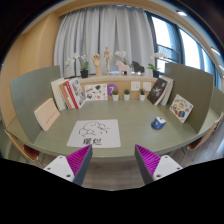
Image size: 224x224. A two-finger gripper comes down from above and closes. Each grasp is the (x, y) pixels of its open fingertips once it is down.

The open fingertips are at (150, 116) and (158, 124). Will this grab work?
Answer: No

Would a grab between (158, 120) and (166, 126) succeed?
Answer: Yes

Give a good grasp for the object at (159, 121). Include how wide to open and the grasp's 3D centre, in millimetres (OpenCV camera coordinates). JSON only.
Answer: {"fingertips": [[153, 120], [164, 127]], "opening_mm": 85, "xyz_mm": [272, 71, 457]}

